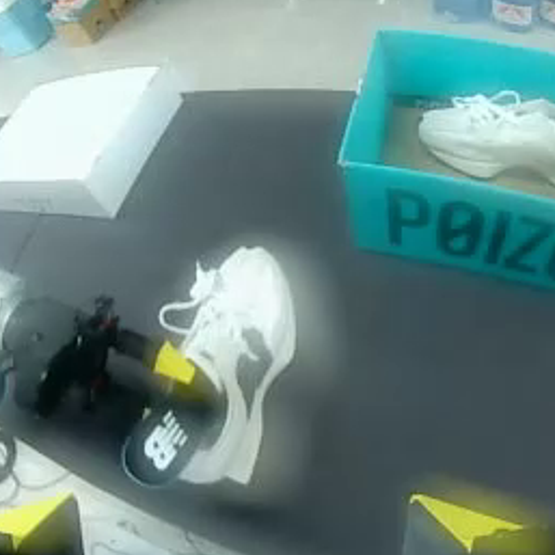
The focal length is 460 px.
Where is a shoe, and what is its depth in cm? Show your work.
Location: (242, 333)
Opposite edges: (220, 266), (250, 480)
Apparent size = √((250 − 220)² + (480 − 266)²) = 216 px
Actual size ≈ 25.1 cm
Depth = focal length × actual size / apparent size = 460 × 25.1 / 216 = 53.5 cm
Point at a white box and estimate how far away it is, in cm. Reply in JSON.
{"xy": [70, 154], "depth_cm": 67.8}
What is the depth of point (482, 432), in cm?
44.4
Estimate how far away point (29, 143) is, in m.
0.743
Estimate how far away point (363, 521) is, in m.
0.448
